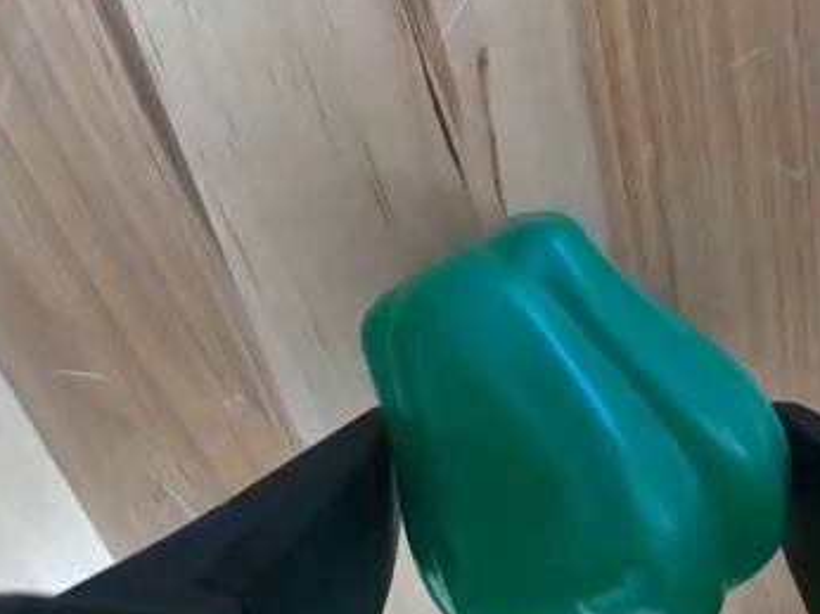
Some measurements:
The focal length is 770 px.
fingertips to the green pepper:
1 inch
